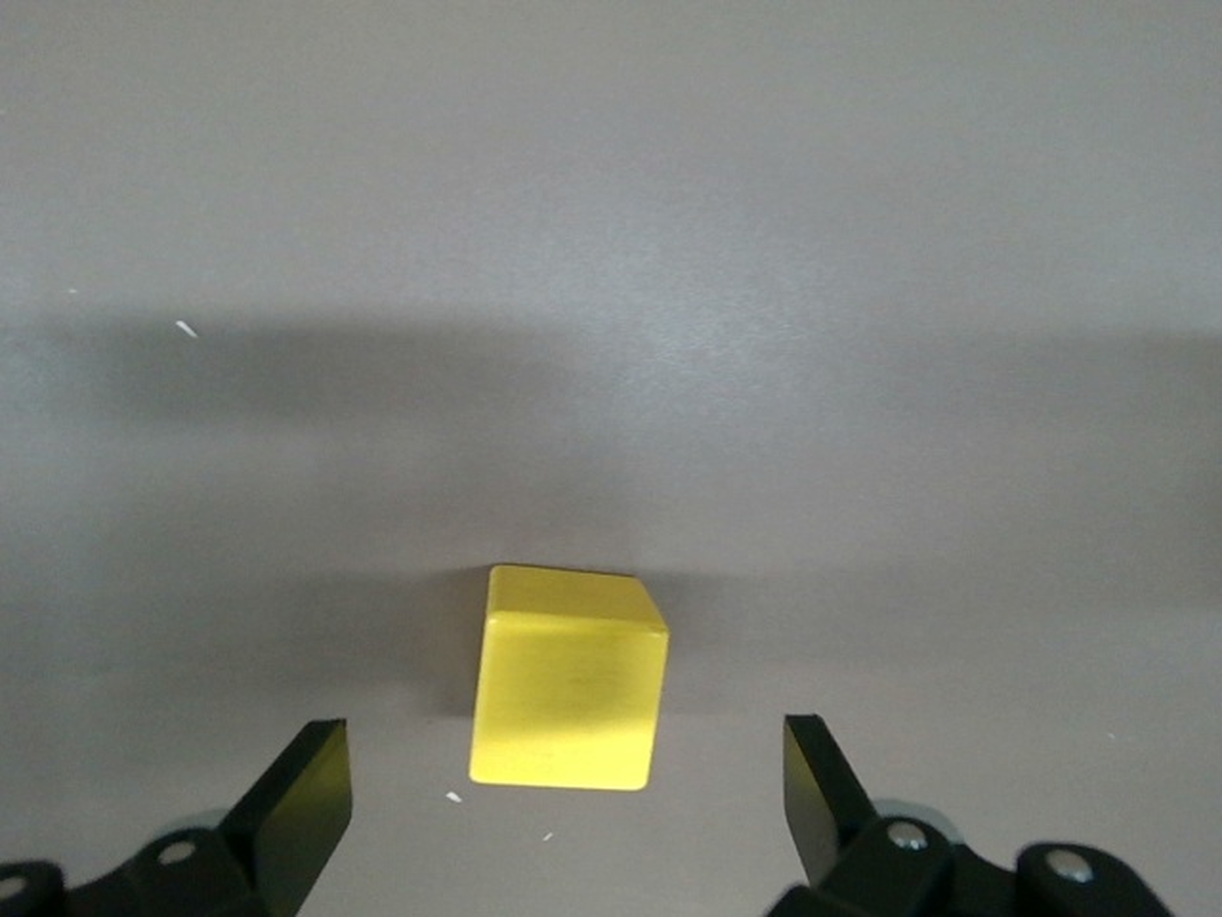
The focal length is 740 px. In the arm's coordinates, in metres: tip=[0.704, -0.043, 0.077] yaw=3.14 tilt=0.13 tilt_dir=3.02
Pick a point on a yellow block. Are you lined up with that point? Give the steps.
Yellow block: pixel (569, 681)
Where the gripper would land: (557, 666)
Error right in the picture ≈ 0.003 m
Error up in the picture ≈ -0.004 m
Picture right, in the arm's axes = (cos(yaw), sin(yaw)) = (cos(3.14), sin(3.14)) = (-1.000, 0.002)
Picture up, in the arm's axes = (-sin(yaw), cos(yaw)) = (-0.002, -1.000)
Move = error right × picture right + error up × picture up = 0.003 × (-1.000, 0.002) + (-0.004) × (-0.002, -1.000) = (-0.003, 0.004) m
Target = tip + move = (0.704, -0.043) + (-0.003, 0.004) = (0.701, -0.039) m
Distance to move = √((-0.003)² + 0.004²) = 0.005 m
Lined up (within 0.02 m)? 0.005 < 0.02, so yes
